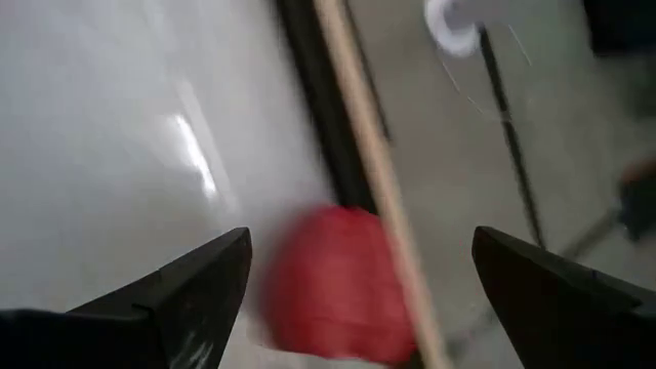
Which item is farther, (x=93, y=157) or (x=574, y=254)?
(x=574, y=254)

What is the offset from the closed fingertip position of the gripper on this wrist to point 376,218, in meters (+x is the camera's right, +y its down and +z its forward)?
(0.011, -0.004, 0.049)

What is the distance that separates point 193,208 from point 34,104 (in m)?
0.078

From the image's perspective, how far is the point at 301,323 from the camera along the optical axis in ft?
0.480

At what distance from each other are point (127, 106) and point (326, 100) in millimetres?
103

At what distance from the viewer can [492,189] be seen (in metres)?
1.522

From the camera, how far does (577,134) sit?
5.999 feet

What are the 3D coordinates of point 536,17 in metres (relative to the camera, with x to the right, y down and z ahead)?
(1.077, -0.889, 1.721)

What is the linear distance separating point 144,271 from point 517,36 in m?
1.979

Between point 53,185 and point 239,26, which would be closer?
point 53,185

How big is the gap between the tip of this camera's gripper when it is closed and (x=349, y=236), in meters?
0.037

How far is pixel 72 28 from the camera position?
0.483ft

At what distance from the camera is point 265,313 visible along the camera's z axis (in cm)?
18.0

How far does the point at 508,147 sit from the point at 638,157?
122.1 centimetres

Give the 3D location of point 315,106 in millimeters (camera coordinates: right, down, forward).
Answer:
(-9, -48, 196)

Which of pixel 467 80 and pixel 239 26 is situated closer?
pixel 239 26

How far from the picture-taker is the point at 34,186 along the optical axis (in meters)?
0.140

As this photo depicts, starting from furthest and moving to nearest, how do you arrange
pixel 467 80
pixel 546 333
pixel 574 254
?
pixel 574 254 → pixel 467 80 → pixel 546 333

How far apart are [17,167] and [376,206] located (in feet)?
0.557

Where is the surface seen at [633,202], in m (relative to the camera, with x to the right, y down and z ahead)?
(1.901, 0.094, 2.061)

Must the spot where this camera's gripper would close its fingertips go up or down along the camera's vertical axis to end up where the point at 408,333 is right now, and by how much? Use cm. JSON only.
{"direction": "down", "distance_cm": 4.2}

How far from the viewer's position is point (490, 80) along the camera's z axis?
1.547 m

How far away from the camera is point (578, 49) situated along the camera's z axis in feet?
6.120

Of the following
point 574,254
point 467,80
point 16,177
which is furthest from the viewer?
point 574,254

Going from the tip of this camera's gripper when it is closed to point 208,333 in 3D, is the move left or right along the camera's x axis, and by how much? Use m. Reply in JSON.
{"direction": "left", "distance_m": 0.039}

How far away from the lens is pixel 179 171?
16.4cm

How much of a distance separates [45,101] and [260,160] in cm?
9.7
